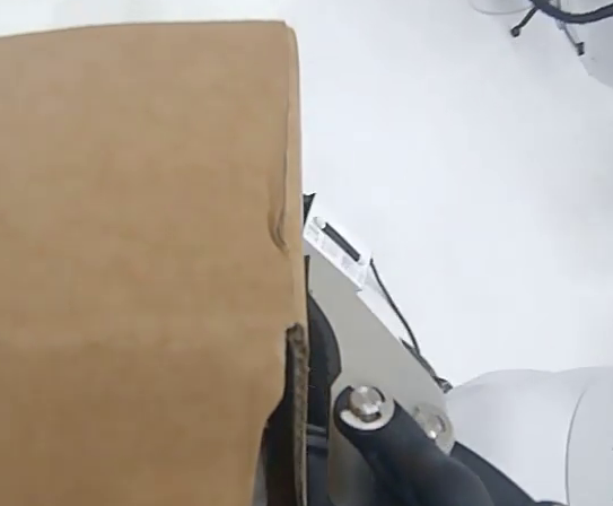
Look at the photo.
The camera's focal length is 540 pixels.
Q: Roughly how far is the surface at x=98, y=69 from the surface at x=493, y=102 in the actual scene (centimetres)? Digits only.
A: 276.1
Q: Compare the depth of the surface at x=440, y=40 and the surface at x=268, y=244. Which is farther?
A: surface at x=440, y=40
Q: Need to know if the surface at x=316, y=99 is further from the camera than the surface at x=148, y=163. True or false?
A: true
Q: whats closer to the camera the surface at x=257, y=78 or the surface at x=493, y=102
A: surface at x=257, y=78
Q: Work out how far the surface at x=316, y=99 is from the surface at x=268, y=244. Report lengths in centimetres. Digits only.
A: 164.8
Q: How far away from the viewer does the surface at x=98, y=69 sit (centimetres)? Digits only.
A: 9.4
